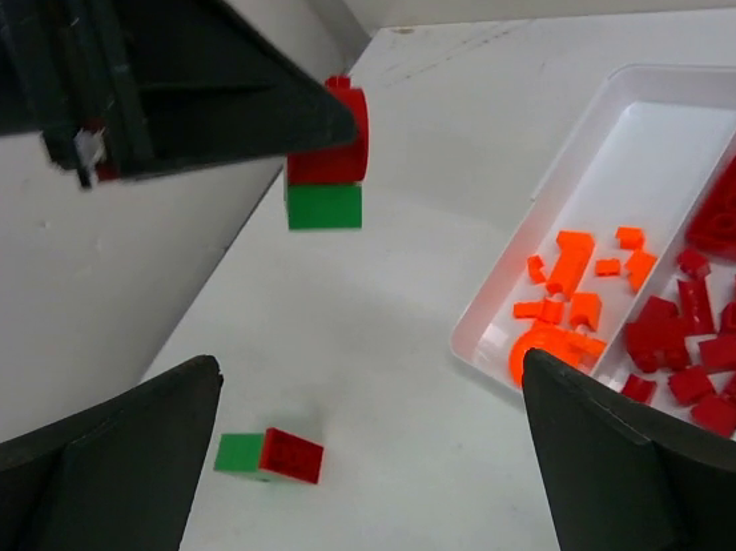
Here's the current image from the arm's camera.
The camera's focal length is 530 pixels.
From one end to the other, the green brick near column 313, row 205 is roughly 31 millimetres.
The breadth of the green brick near column 313, row 205 is about 18 millimetres.
The Euclidean distance from the white tray near column 654, row 139 to the green brick near column 313, row 205 measures 310 millimetres.
